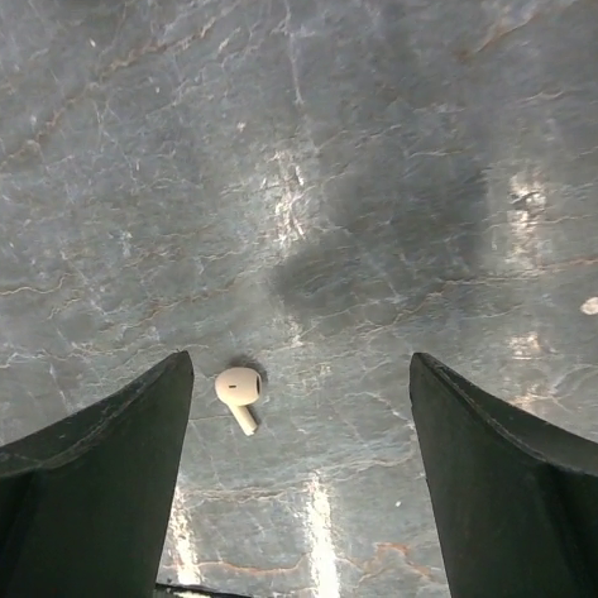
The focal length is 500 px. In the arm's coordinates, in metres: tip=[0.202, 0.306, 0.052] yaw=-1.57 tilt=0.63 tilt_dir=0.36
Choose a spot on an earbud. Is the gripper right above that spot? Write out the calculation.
Earbud: pixel (240, 393)
Where the gripper would land: (329, 319)
Error right in the picture ~ -0.034 m
Error up in the picture ~ -0.029 m
Picture right, in the arm's axes = (cos(yaw), sin(yaw)) = (cos(-1.57), sin(-1.57)) = (0.001, -1.000)
Picture up, in the arm's axes = (-sin(yaw), cos(yaw)) = (1.000, 0.001)
Move = error right * picture right + error up * picture up = -0.034 * (0.001, -1.000) + (-0.029) * (1.000, 0.001) = (-0.029, 0.034) m
Target = tip + move = (0.202, 0.306) + (-0.029, 0.034) = (0.173, 0.340) m
Length of the move = sqrt((-0.029)**2 + 0.034**2) = 0.045 m
Lined up (within 0.02 m)? 0.045 >= 0.02, so no
